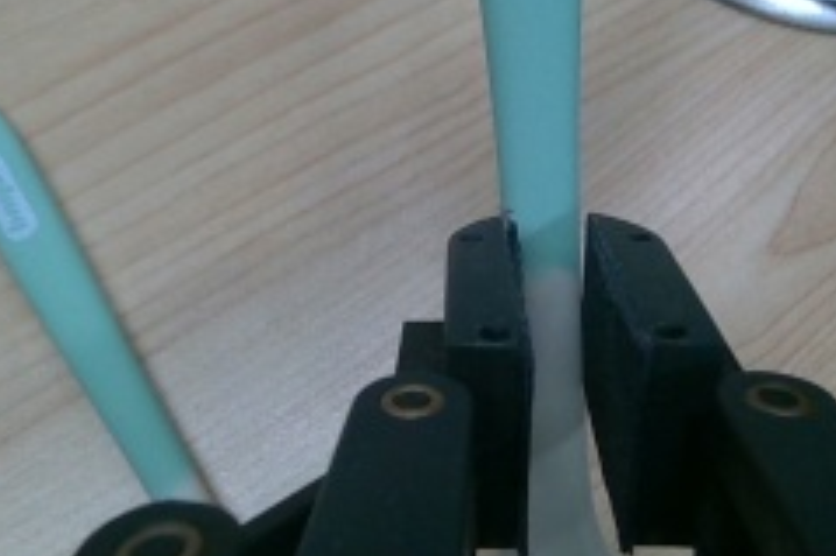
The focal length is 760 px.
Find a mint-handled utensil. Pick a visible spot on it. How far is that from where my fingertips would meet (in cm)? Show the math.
Where the fingertips would meet: pixel (537, 251), depth ≈ 11.2 cm
Mint-handled utensil: pixel (12, 201), depth ≈ 16.5 cm
Ahead = object depth − fingertip depth = 16.5 − 11.2 = 5.3 cm
Right of the fingertips ≈ -11.0 cm
Down from the fingertips ≈ -1.0 cm
Total distance = √(ahead² + right² + down²) = √(5.3² + (-11.0)² + (-1.0)²) = 12.3 cm
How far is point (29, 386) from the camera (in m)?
0.158
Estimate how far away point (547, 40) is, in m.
0.098
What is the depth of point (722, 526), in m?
0.074
